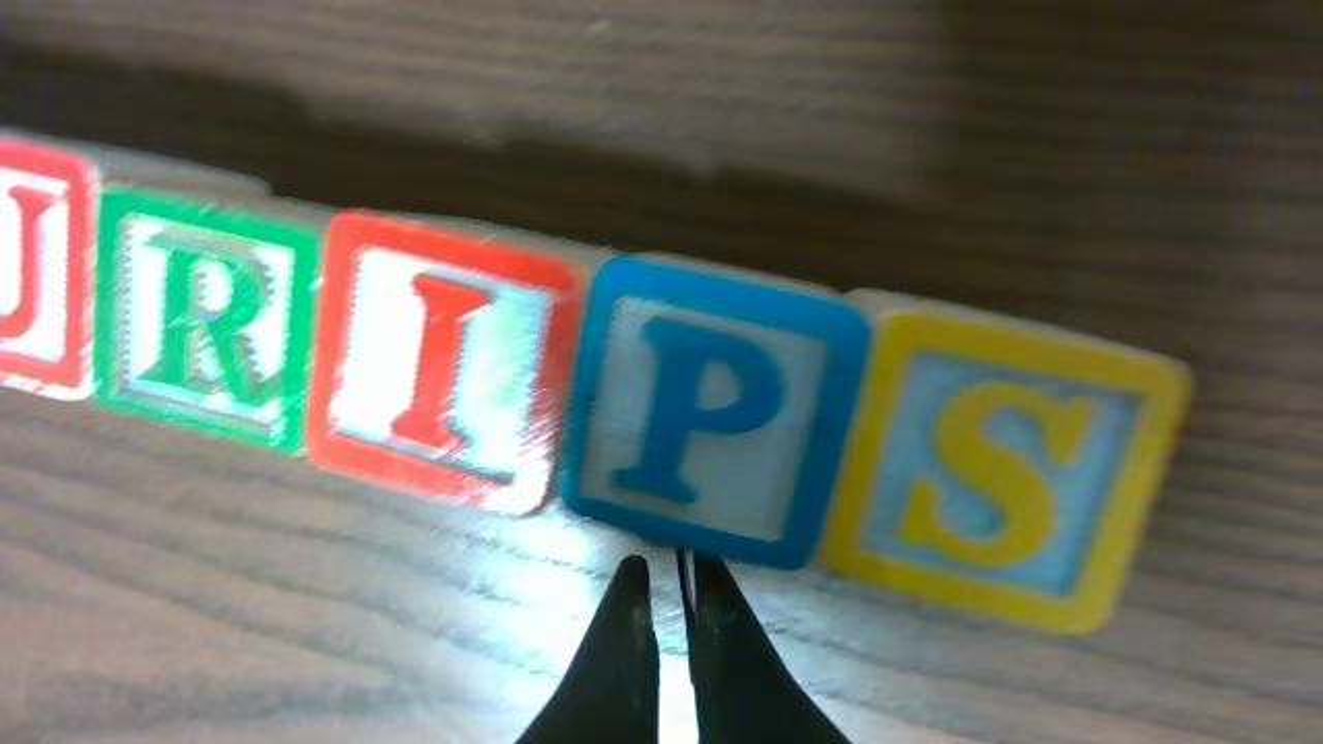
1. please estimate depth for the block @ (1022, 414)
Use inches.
2.6 in from the camera.
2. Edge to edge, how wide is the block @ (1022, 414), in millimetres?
Probably around 29 mm.
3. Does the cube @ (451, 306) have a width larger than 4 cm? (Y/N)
N
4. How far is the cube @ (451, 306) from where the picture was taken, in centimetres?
Maybe 7.3 cm.
